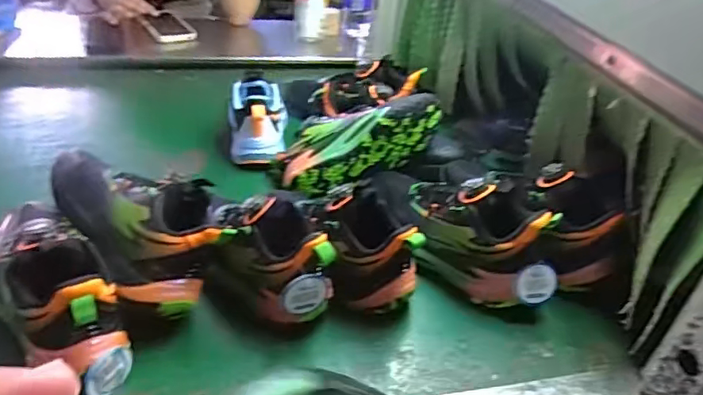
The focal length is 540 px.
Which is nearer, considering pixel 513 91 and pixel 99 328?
pixel 99 328

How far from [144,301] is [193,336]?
0.247 ft

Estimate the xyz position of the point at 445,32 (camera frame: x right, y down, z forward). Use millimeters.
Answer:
(164, -289, 954)

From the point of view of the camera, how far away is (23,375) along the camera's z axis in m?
0.148

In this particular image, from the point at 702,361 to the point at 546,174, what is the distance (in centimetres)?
29.2

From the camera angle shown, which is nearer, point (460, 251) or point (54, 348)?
point (54, 348)

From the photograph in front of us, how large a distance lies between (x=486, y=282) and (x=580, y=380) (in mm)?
139

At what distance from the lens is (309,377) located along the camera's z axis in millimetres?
307

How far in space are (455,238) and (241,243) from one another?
9.58 inches

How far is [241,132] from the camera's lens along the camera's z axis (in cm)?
82.0

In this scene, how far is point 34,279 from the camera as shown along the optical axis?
0.474 meters

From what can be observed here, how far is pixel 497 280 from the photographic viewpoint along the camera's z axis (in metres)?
0.619

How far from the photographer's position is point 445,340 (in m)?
0.603

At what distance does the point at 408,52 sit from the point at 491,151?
0.322 meters

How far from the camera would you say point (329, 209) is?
0.608m

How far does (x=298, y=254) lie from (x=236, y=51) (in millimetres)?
846

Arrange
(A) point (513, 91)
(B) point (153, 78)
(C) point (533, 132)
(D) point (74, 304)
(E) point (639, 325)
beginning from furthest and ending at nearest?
(B) point (153, 78)
(A) point (513, 91)
(C) point (533, 132)
(E) point (639, 325)
(D) point (74, 304)

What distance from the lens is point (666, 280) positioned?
510 mm

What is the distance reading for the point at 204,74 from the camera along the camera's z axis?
1126 mm

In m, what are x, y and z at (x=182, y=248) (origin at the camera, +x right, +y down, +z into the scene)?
(-0.163, 0.049, 0.523)

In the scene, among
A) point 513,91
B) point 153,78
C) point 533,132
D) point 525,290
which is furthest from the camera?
point 153,78

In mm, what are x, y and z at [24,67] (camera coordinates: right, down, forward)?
(-655, -260, 1091)

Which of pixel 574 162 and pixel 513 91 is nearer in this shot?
pixel 574 162
